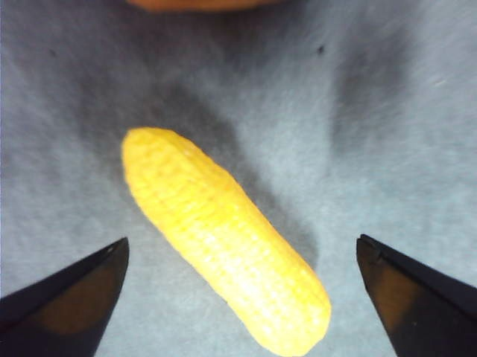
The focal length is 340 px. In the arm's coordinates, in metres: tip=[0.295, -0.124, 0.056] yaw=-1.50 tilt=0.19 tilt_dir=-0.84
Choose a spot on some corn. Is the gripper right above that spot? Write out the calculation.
Corn: at (224, 238)
Where the gripper would land: (240, 237)
Error right in the image ≈ -0.007 m
Error up in the image ≈ 0.000 m
Image right, in the arm's axes = (cos(yaw), sin(yaw)) = (cos(-1.50), sin(-1.50)) = (0.071, -0.997)
Image up, in the arm's axes = (-sin(yaw), cos(yaw)) = (0.997, 0.071)
Move = error right × image right + error up × image up = -0.007 × (0.071, -0.997) + 0.000 × (0.997, 0.071) = (0.000, 0.007) m
Goal = tip + move = (0.295, -0.124) + (0.000, 0.007) = (0.295, -0.117) m
Distance to move = √(0.000² + 0.007²) = 0.007 m
Lined up (within 0.02 m)? 0.007 < 0.02, so yes
